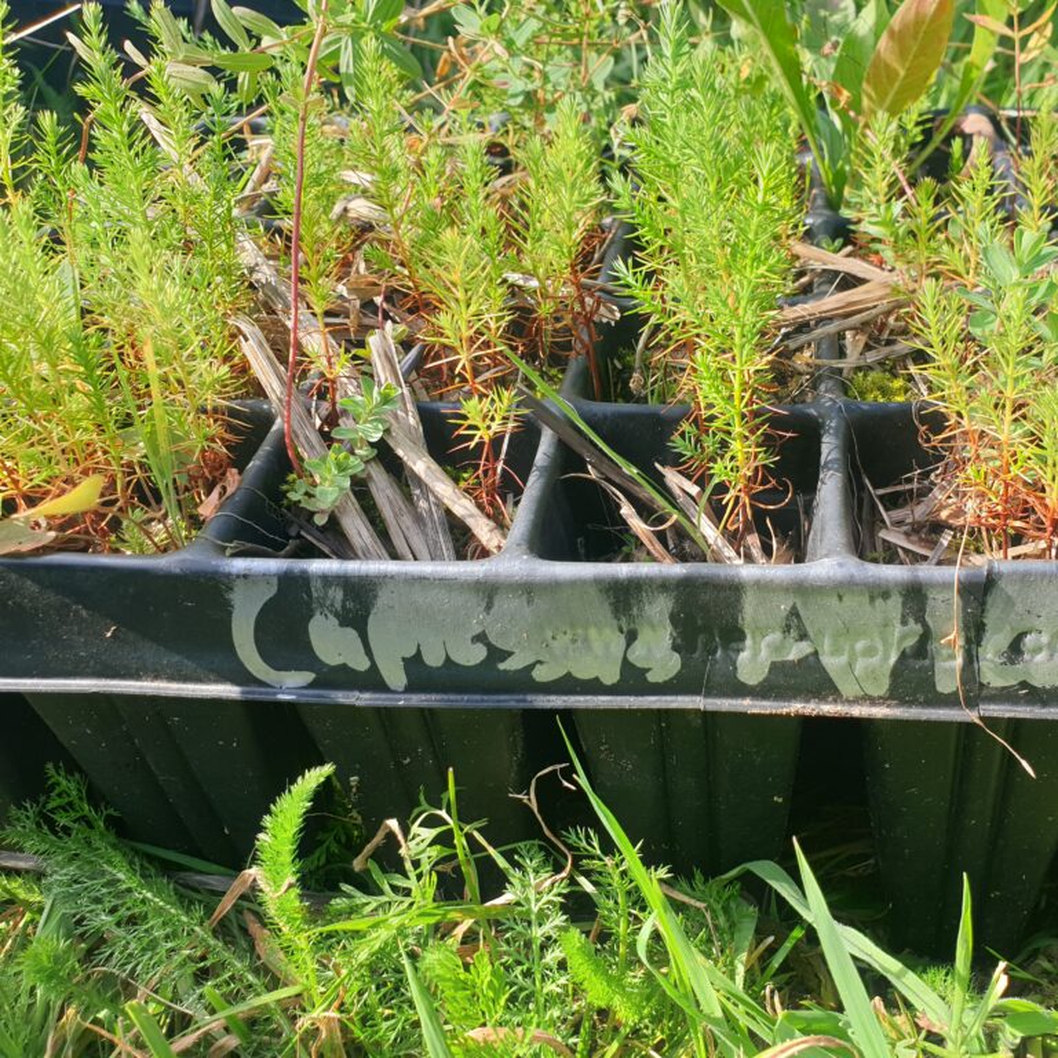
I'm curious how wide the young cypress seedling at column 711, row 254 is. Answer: 0.031 m.
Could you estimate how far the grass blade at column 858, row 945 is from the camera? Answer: 0.361 m.
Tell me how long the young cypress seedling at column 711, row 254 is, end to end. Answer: 0.101 m.
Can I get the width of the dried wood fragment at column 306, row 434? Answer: 0.005 m.
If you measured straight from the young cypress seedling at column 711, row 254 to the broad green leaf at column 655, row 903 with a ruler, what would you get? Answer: 0.120 m.
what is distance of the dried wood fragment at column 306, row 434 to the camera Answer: 0.372 m.
